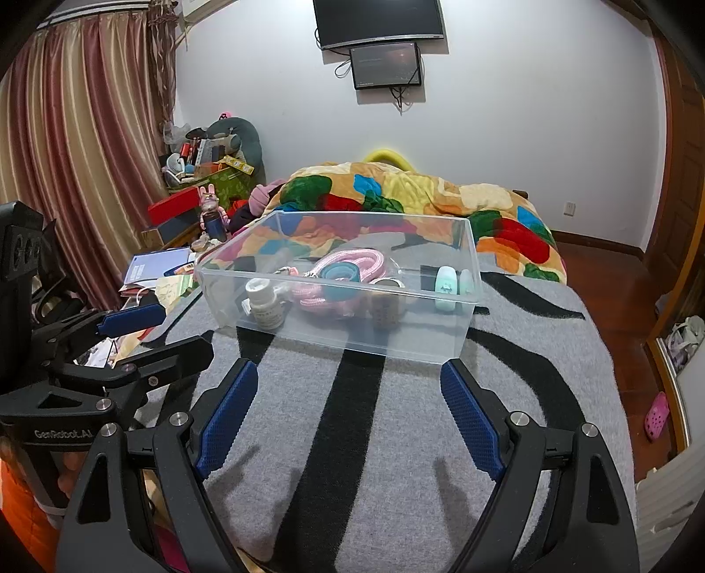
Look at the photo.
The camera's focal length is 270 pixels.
the surface at 230,233 or the surface at 237,162 in front:
surface at 230,233
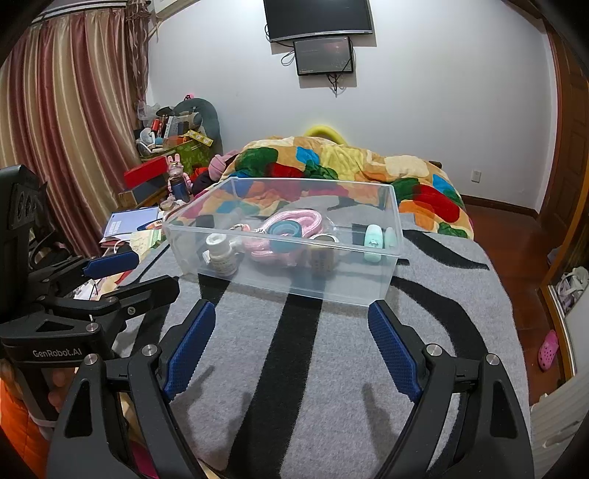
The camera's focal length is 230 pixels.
the surface at 151,130 or the surface at 323,337 in front:
surface at 323,337
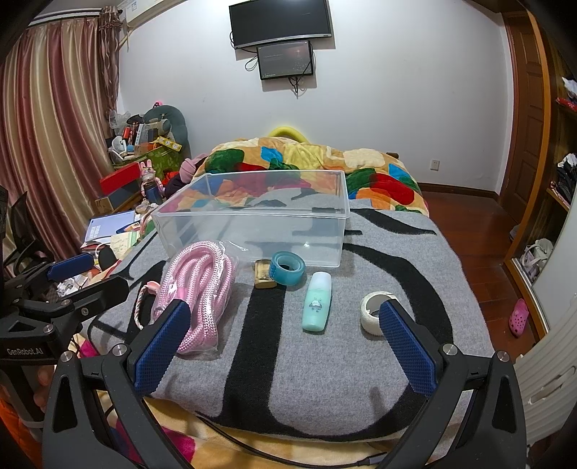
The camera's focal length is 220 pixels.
the surface at 347,338 or the surface at 262,224 in front:
surface at 347,338
